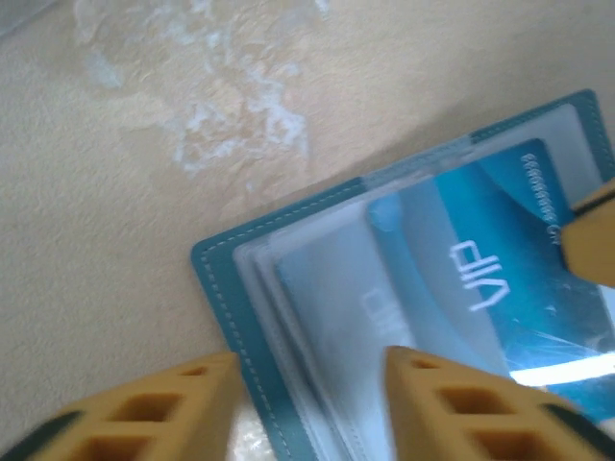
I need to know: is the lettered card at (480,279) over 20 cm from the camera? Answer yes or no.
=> No
